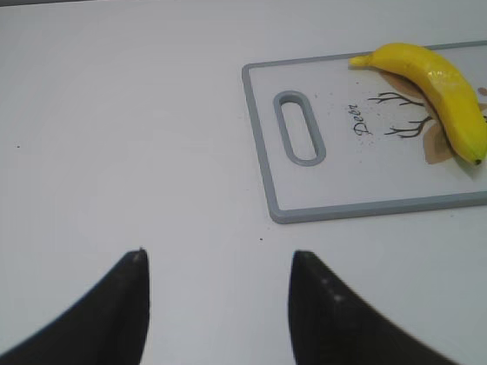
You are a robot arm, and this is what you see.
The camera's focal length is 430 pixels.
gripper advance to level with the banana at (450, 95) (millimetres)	329
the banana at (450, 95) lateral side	right
